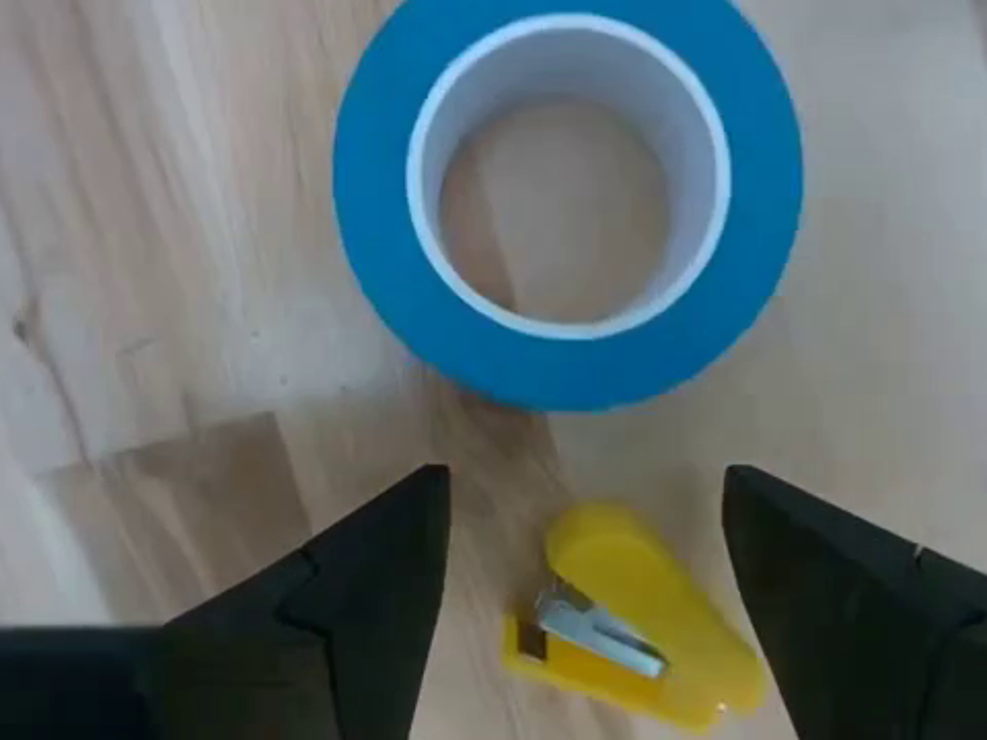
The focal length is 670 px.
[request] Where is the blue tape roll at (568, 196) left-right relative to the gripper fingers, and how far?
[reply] left by 0.004 m
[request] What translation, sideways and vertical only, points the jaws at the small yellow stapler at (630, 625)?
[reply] right by 0.005 m; down by 0.016 m
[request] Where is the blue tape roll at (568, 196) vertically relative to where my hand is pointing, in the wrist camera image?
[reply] up by 0.046 m
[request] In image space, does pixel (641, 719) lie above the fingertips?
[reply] no
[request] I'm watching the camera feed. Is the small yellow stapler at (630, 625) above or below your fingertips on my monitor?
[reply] below
